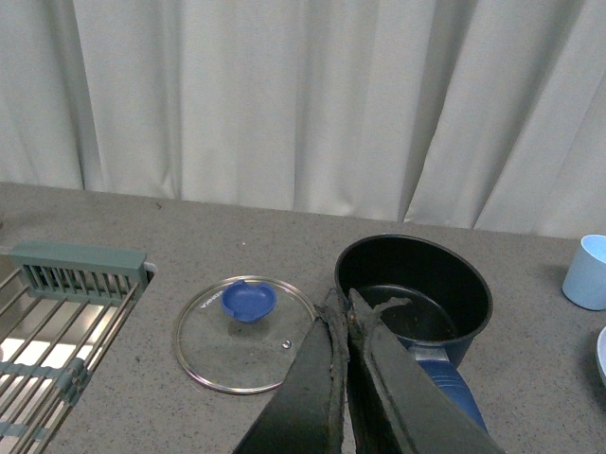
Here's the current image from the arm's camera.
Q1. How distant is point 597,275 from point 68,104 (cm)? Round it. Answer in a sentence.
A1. It's about 84 centimetres.

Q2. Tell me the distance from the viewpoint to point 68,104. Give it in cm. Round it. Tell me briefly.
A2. Looks like 63 centimetres.

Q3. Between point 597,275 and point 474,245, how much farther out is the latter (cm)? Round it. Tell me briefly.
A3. Estimated 14 centimetres.

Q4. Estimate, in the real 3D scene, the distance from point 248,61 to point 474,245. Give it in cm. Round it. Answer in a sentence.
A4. It's about 47 centimetres.

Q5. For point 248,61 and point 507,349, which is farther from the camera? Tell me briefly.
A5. Point 248,61.

